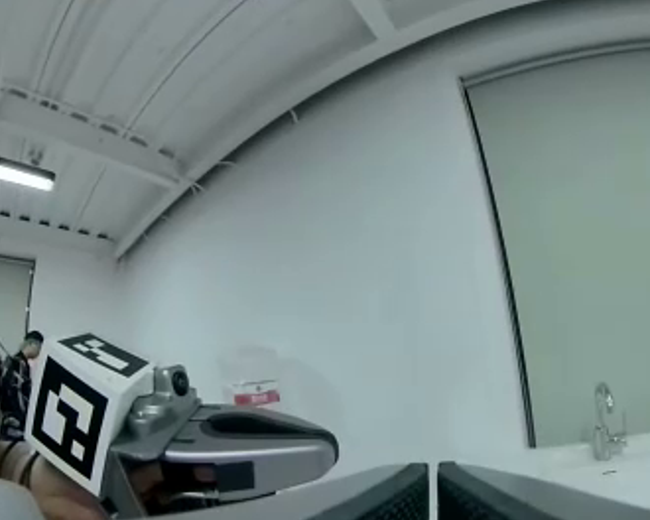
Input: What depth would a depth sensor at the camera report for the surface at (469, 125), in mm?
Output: 1185 mm
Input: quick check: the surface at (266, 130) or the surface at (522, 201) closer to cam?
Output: The surface at (522, 201)
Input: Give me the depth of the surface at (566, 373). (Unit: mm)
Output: 762 mm
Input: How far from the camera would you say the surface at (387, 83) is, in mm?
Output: 1476 mm
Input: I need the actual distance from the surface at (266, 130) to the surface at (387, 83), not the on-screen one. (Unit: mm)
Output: 883 mm
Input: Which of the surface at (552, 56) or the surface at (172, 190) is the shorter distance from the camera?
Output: The surface at (552, 56)
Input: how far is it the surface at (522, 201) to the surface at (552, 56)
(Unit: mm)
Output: 834 mm
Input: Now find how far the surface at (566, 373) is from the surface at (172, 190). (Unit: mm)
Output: 2813 mm
